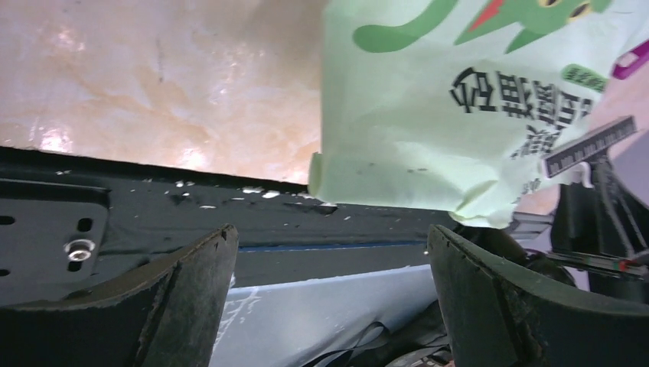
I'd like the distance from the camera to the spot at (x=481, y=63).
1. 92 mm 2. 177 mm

2.

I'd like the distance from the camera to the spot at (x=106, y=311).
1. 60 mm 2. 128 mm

1.

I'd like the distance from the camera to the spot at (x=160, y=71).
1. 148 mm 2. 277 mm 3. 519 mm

1.

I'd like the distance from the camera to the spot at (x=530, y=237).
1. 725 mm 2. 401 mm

1.

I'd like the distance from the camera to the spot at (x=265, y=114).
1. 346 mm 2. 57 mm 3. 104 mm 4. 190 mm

4.

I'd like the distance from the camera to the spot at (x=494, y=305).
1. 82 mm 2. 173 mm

1.

